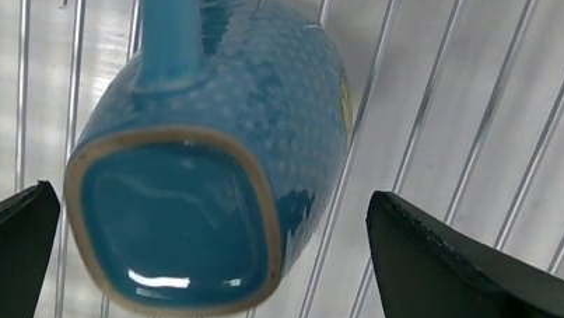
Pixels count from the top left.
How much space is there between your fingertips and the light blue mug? 35 millimeters
